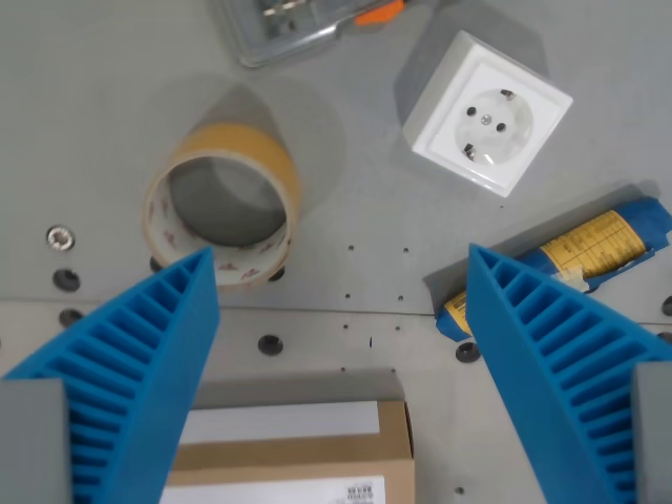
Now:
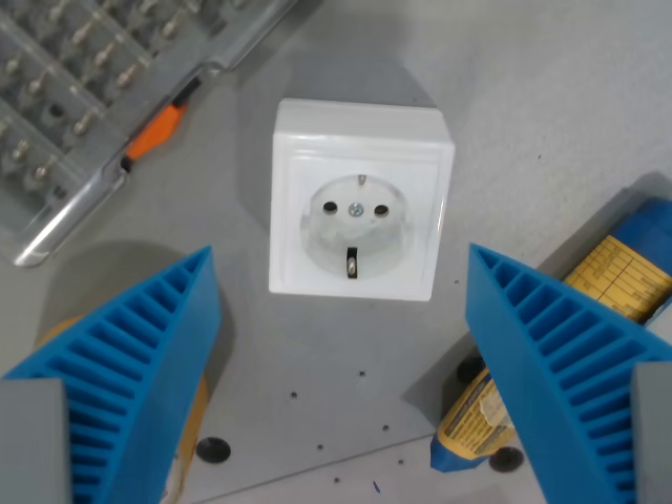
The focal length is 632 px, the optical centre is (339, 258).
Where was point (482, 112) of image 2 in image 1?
[574, 96]
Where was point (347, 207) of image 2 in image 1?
[481, 115]
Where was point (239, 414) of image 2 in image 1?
[306, 247]
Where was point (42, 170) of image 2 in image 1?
[291, 5]
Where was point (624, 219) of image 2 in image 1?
[623, 204]
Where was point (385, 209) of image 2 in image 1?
[504, 127]
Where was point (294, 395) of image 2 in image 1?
[351, 248]
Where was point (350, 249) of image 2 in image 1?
[468, 145]
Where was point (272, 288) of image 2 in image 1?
[415, 148]
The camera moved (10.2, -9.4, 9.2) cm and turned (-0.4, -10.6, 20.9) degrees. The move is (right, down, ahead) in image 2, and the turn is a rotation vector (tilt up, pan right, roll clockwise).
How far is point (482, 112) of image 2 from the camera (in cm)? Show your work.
Match in image 1: (574, 96)
Lens distortion: small
Corrected for the turn = (574, 96) rotated by (0.4, 10.6, -20.9) degrees = (633, -24)
Disparity in x = 633 - 482 = 151 px
Pixels from centre = 633 - 339 = 294 px
Depth = (focal length * move right - pixels from centre * move ahead) / disparity = (632 * 10.2 - 294 * 9.2) / 151 = (6446.4 - 2704.8) / 151 = 3741.6 / 151 = 24.8 cm
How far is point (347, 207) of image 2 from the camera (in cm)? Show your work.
Match in image 1: (481, 115)
Lens distortion: small
Corrected for the turn = (481, 115) rotated by (0.4, 10.6, -20.9) degrees = (542, 37)
Disparity in x = 542 - 347 = 195 px
Pixels from centre = 542 - 339 = 203 px
Depth = (focal length * move right - pixels from centre * move ahead) / disparity = (632 * 10.2 - 203 * 9.2) / 195 = (6446.4 - 1867.6) / 195 = 4578.8 / 195 = 23.5 cm
